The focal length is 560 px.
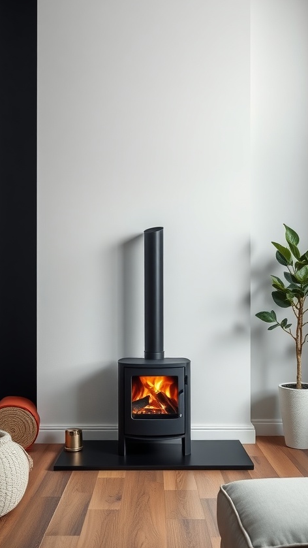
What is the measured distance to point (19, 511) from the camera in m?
2.60

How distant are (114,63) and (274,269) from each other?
1.77 m

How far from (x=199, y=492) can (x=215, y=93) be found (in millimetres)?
2480

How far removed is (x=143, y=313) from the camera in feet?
12.1

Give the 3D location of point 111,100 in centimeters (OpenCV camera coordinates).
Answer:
(-28, -115, 371)

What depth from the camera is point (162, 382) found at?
11.2 ft

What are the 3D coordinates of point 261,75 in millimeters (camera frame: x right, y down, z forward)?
(769, -1412, 3980)

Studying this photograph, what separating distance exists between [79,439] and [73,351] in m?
0.58

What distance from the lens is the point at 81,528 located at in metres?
2.38

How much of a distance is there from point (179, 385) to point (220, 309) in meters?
0.64

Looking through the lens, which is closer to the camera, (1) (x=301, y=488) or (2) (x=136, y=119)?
(1) (x=301, y=488)

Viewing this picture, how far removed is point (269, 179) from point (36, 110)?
1.75 metres

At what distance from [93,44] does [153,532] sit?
2969mm

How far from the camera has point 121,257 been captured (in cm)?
371

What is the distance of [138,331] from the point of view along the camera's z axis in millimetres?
3704

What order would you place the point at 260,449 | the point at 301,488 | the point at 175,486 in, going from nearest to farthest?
the point at 301,488
the point at 175,486
the point at 260,449

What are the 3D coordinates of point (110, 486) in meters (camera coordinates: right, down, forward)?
(-0.23, 1.12, 2.90)

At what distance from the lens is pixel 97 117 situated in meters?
3.71

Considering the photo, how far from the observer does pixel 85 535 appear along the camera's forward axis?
2.32 meters

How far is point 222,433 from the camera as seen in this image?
12.0 ft

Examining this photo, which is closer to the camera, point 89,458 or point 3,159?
point 89,458

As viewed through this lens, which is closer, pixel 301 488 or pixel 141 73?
pixel 301 488

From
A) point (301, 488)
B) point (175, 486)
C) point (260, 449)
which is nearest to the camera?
point (301, 488)
